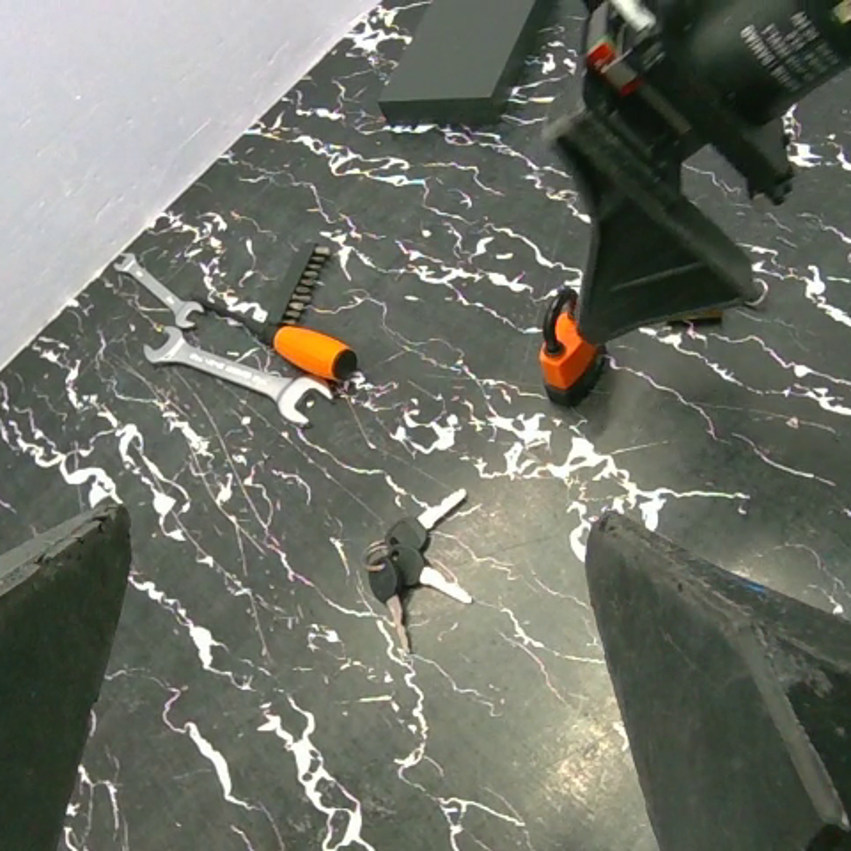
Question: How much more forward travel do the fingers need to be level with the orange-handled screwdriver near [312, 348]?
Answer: ~0.288 metres

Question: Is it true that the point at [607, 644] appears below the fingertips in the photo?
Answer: yes

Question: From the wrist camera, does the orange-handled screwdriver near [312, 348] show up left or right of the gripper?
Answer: left

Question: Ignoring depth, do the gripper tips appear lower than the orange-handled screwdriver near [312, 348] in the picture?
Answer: yes

